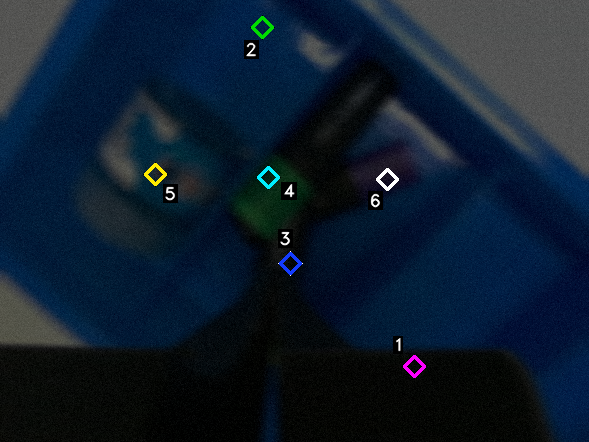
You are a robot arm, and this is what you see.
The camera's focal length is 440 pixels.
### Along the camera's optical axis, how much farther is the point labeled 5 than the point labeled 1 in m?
0.167

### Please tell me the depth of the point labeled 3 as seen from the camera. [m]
0.243

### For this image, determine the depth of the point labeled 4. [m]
0.217

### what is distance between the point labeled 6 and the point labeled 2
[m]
0.108

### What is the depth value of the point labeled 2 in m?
0.241

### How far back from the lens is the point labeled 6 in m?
0.232

